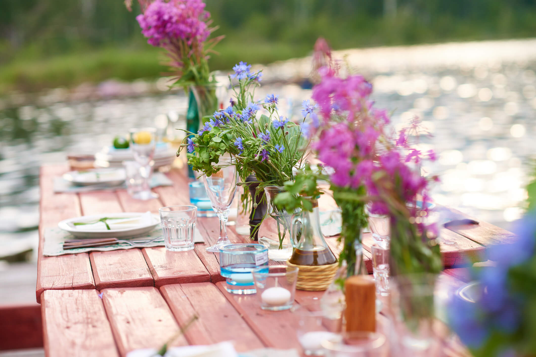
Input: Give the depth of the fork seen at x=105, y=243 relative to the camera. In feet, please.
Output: 7
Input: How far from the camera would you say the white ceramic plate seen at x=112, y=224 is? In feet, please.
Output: 8
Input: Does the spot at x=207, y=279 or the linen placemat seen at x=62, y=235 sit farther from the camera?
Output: linen placemat seen at x=62, y=235
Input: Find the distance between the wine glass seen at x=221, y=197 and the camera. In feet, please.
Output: 7
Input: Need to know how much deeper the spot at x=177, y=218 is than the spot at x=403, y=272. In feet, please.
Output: 2
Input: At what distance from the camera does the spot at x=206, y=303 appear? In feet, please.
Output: 6
